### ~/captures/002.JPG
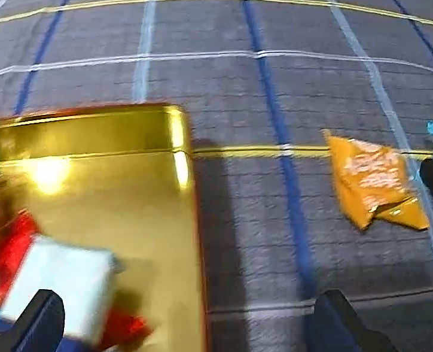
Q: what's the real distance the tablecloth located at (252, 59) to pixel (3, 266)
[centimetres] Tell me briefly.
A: Approximately 25.6 centimeters.
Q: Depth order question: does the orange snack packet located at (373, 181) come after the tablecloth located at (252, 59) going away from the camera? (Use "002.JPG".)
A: Nope.
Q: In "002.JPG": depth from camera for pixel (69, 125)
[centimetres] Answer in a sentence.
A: It's 21.7 centimeters away.
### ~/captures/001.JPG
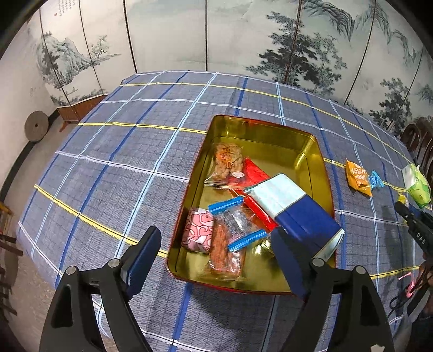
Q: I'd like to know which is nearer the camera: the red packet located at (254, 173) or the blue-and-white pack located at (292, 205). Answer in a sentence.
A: That would be the blue-and-white pack.
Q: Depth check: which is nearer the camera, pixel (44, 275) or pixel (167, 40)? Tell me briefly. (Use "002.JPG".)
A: Pixel (44, 275).
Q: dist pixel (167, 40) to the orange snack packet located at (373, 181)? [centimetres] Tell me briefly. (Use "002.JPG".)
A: Roughly 22.4 centimeters.
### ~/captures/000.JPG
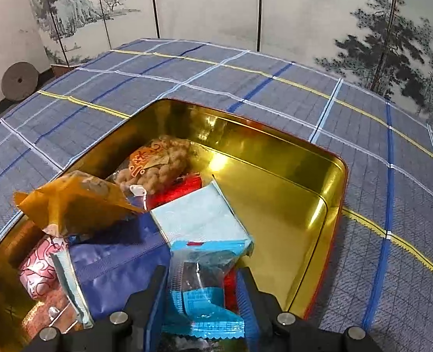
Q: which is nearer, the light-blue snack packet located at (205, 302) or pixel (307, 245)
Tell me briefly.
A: Going with the light-blue snack packet located at (205, 302).
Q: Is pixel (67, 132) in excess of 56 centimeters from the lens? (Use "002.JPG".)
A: Nope.
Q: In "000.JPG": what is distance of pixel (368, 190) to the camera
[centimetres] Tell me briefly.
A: Around 20.8 centimeters.
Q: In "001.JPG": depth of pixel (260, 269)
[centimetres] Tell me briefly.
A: Depth: 17.6 centimeters.
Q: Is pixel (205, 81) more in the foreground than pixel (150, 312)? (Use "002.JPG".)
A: Nope.
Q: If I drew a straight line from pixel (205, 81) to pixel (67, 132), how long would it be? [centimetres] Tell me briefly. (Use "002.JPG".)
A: Straight line: 12.3 centimeters.
